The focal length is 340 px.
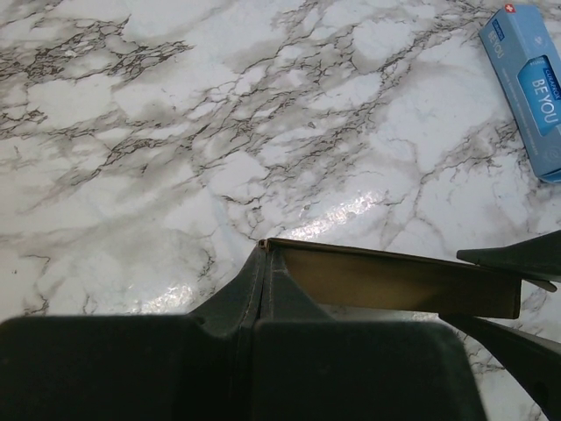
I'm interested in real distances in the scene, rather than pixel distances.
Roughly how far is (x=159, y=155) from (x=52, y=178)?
7.2 centimetres

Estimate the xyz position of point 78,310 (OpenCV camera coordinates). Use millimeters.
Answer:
(-127, 59, 211)

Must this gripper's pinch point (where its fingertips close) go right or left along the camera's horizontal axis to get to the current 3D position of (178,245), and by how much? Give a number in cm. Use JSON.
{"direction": "left", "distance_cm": 6.4}

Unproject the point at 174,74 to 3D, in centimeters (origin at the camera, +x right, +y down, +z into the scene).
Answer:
(-8.6, -11.1, 27.0)

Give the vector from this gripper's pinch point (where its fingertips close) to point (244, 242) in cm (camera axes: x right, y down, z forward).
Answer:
(-2.1, 0.1, 9.1)

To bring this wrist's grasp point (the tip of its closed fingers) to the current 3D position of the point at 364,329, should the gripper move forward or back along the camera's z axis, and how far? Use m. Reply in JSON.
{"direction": "back", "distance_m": 0.117}

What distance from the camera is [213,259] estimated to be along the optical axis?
9.19 inches

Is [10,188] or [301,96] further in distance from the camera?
[301,96]

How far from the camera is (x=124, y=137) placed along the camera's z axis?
0.249 meters

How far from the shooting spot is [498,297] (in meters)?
0.172

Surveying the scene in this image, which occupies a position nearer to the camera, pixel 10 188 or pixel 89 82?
pixel 10 188

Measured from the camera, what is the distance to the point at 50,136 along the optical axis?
0.787ft

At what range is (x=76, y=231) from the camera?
8.84 inches

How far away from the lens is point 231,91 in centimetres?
27.4

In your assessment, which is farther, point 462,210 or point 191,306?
point 462,210

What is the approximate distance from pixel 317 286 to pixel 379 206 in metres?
0.132

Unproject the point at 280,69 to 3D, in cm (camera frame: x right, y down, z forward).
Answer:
(-0.2, -12.2, 28.8)

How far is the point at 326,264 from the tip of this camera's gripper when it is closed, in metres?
0.027

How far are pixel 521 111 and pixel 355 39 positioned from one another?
162mm

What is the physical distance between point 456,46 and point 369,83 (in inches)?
4.29

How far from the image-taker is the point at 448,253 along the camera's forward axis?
263 mm

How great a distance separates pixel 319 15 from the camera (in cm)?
31.3

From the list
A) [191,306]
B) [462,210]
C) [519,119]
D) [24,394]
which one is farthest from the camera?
[519,119]

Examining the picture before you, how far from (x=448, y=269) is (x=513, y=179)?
0.600ft

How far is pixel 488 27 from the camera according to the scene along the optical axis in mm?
325

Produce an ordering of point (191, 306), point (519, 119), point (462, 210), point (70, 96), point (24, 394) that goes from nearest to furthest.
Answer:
point (24, 394) → point (191, 306) → point (70, 96) → point (462, 210) → point (519, 119)

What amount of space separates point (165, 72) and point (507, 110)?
1.004ft
